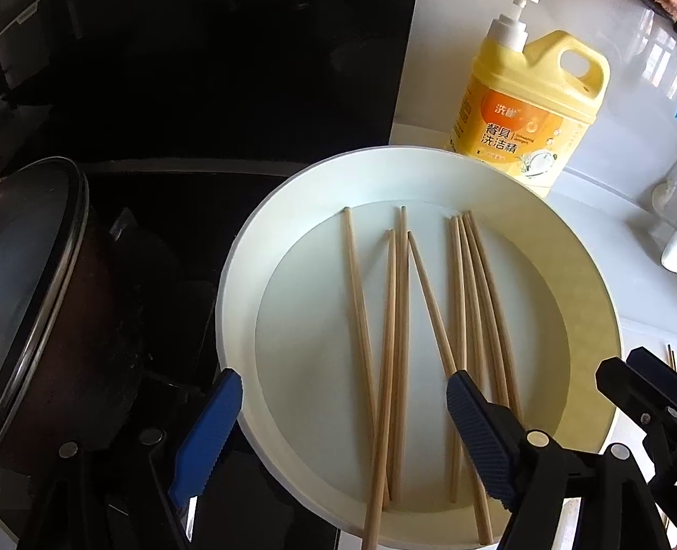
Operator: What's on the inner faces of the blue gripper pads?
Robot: Fine ridges
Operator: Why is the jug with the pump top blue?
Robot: It's yellow, not blue.
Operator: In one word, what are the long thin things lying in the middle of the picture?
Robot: Chopsticks
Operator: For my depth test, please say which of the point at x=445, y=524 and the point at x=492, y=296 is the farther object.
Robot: point at x=492, y=296
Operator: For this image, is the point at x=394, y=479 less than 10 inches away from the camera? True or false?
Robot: true
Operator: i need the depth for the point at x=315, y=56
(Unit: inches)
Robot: 9.0
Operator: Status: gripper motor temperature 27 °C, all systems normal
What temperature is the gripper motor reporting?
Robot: 27 °C
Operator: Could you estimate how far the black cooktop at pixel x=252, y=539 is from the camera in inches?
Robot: 6.2
